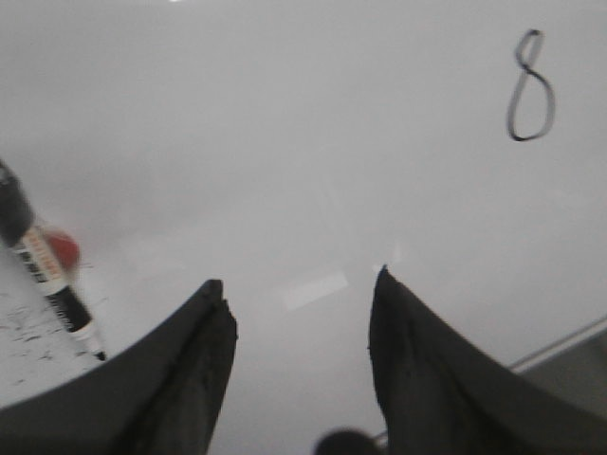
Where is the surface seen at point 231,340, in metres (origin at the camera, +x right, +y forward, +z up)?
(-0.017, 0.112, -0.032)

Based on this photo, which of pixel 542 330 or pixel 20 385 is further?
pixel 542 330

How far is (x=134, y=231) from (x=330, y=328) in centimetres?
16.7

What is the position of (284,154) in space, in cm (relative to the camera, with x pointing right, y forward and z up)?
(-1.3, 30.1, 3.4)

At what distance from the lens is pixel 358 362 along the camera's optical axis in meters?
0.385

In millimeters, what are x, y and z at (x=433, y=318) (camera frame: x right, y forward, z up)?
(26, 93, -22)

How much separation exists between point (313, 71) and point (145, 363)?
24.0 cm

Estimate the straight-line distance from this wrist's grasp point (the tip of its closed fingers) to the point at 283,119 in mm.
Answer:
197

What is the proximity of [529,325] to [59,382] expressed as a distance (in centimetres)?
38.4

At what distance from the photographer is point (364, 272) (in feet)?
1.164

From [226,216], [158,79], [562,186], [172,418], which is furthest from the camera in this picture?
[562,186]

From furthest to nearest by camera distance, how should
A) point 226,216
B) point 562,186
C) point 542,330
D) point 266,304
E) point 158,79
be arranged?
point 542,330 → point 562,186 → point 266,304 → point 226,216 → point 158,79

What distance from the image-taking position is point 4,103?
0.243 metres

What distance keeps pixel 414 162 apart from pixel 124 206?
0.195m

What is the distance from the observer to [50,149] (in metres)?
0.258

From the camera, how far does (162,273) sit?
30.6cm

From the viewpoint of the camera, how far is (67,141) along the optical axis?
0.259m

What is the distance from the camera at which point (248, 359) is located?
13.90 inches

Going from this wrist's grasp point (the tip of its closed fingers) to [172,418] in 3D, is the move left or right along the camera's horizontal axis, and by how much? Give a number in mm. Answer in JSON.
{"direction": "left", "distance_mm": 18}

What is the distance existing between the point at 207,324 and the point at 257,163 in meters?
0.216

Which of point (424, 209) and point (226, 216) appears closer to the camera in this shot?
point (226, 216)

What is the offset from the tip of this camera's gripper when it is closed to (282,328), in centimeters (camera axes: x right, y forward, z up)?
(-1.6, 23.6, -5.7)

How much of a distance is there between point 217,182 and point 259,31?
0.093m

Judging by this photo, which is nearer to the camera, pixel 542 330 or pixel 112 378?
pixel 112 378

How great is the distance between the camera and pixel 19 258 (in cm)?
25.3

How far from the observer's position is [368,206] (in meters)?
0.334

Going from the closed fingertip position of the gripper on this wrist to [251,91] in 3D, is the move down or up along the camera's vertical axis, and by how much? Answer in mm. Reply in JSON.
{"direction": "up", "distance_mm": 103}
